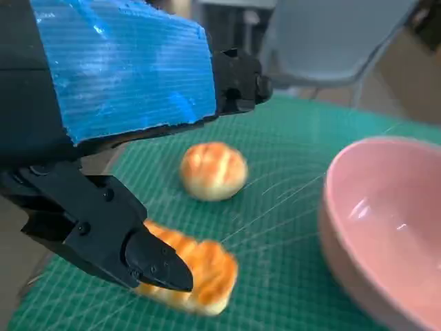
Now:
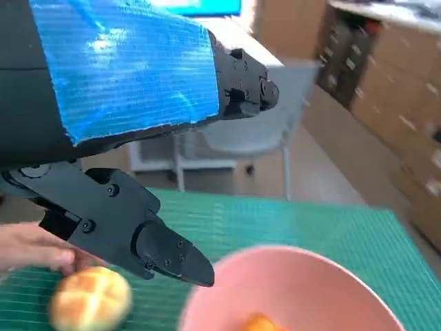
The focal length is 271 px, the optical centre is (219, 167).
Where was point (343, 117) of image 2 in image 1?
[422, 60]
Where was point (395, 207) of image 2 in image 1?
out of view
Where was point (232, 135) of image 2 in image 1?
[308, 58]
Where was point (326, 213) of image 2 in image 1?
[428, 133]
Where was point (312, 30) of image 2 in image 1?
out of view
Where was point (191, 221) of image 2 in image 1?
[287, 122]
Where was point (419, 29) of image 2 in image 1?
out of view
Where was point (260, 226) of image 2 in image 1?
[356, 135]
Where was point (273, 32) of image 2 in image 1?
out of view
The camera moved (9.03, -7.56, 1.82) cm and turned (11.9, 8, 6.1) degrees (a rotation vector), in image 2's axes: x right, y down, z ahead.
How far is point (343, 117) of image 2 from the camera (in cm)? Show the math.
Same point in image 1: (422, 60)
Lens distortion: small
Corrected for the turn = (422, 60) rotated by (-11.9, -8, -6.1) degrees = (351, 111)
Disparity in x = 351 − 343 = 8 px, too small to triangulate
Estimated depth ≈ 262.4 cm
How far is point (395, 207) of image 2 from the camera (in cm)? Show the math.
Same point in image 1: out of view, so can't triangulate
Estimated depth ≈ 160.2 cm
